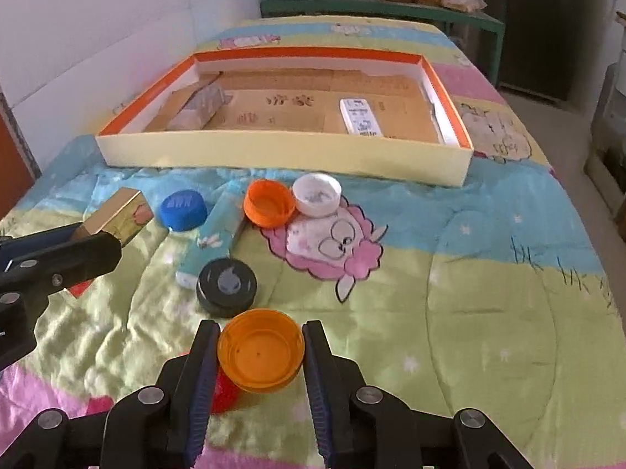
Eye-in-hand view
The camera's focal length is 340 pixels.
Input: Someone says the teal tube is farther from the camera than the orange cap @ (261, 358). Are they right?
a) no
b) yes
Output: b)
Input: For the orange cap @ (261, 358) to have a larger x coordinate than the small white packet @ (359, 119), which way must the x-axis increase across the image: right or left?
a) left
b) right
Output: a)
Input: Which side of the small white packet @ (359, 119), right or left in the image, would need padding to protect it from a sideways knock against the black cap @ (226, 286)?
a) right
b) left
Output: b)
Input: Placing a thin print of this photo face up on a lightbox and looking down, which side would the teal tube appear on: right or left?
a) left
b) right
Output: a)
Input: If this photo were flipped vertically, top to bottom, would the white cap @ (316, 193) be on the left or right side of the blue cap @ (184, 210)?
a) left
b) right
Output: b)
Input: If the small white packet @ (359, 119) were moved to exactly where the orange cap @ (261, 358) is, would it look smaller in the photo?
a) no
b) yes
Output: a)
